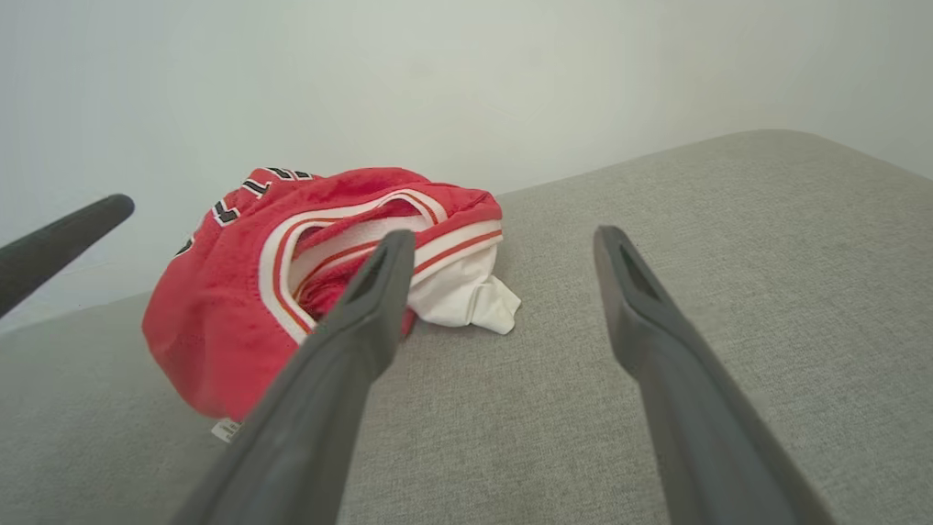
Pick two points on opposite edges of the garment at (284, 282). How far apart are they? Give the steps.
Real size ~ 21.2 cm
Opposite edges: (143, 330), (500, 211)
Size in the image = sqrt((500 - 143)**2 + (330 - 211)**2) = 376 px
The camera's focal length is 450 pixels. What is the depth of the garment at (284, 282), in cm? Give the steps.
Distance = focal length * real size / size in the image = 450 * 21.2 / 376 = 25.4 cm
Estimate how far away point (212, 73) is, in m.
0.537
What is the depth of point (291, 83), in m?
0.550
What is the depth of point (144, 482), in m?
0.231
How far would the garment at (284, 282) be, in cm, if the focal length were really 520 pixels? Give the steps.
Distance = focal length * real size / size in the image = 520 * 21.2 / 376 = 29.3 cm
